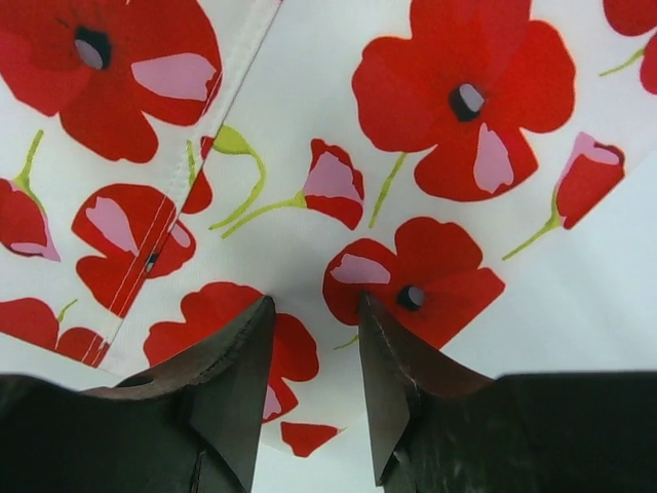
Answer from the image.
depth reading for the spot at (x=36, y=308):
13.9 cm
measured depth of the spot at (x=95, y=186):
12.0 cm
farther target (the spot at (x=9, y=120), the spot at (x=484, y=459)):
the spot at (x=9, y=120)
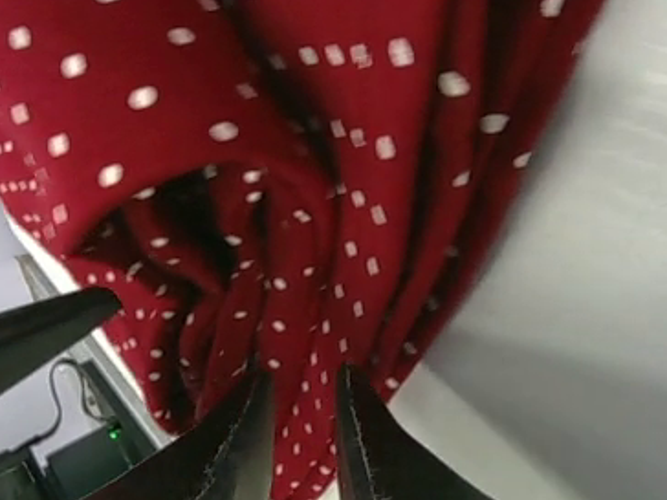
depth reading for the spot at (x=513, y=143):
10.8 cm
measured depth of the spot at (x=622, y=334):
10.6 cm
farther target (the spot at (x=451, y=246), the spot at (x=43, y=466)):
the spot at (x=43, y=466)
